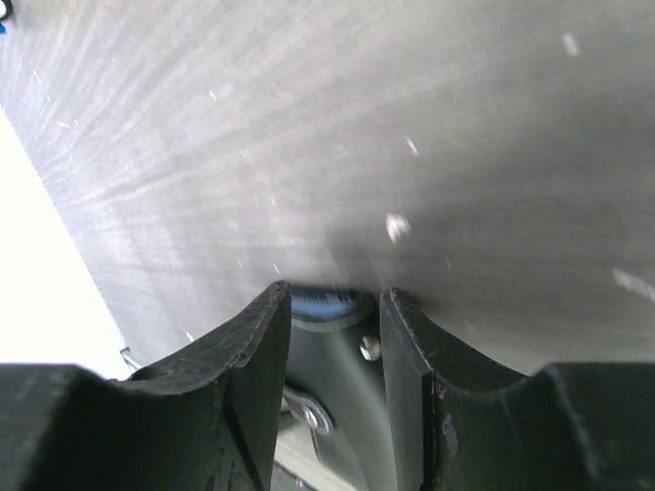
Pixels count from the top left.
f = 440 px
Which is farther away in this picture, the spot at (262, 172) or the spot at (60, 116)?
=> I think the spot at (60, 116).
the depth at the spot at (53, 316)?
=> That's 25.4 inches.
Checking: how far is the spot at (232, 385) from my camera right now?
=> Approximately 2.8 inches.
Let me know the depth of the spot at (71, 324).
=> The camera is 26.0 inches from the spot at (71, 324).
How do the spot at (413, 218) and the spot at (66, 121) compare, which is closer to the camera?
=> The spot at (413, 218) is the nearer one.
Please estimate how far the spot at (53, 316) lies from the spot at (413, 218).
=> Approximately 26.6 inches.
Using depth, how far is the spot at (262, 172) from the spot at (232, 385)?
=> About 4.6 inches.
